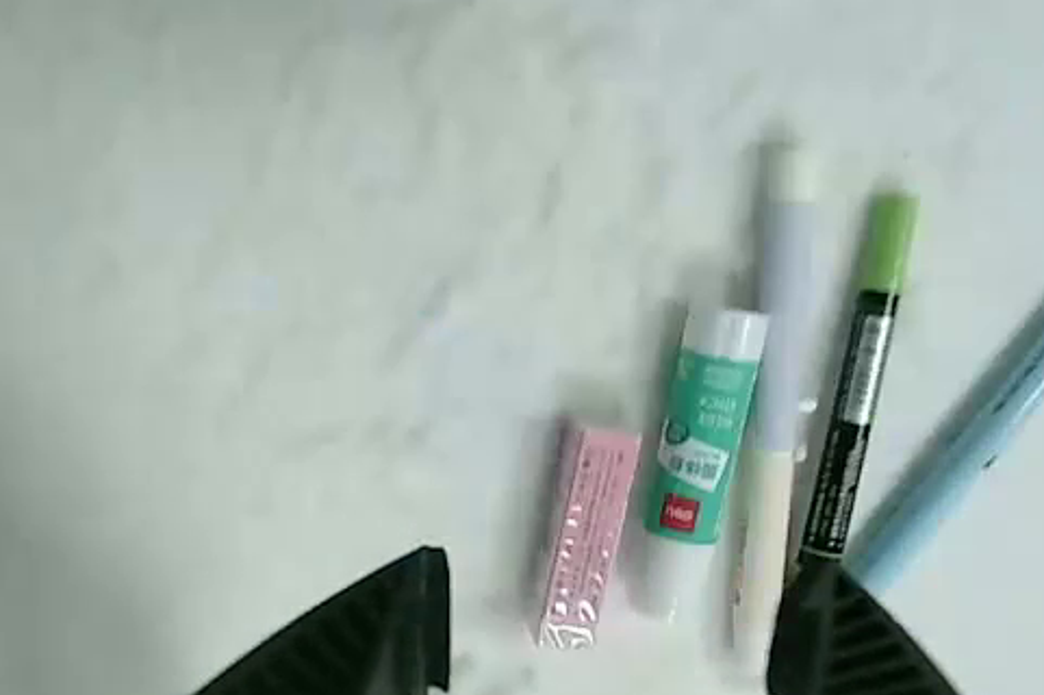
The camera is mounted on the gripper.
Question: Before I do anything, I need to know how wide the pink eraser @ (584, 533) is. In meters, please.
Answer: 0.02 m.

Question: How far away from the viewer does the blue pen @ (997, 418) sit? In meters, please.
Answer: 0.27 m.

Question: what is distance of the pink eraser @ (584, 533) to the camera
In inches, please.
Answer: 10 in.

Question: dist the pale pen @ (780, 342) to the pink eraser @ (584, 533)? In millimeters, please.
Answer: 72 mm.

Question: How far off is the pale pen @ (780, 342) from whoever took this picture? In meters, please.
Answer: 0.26 m.

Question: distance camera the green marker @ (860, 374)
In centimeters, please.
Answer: 26 cm.

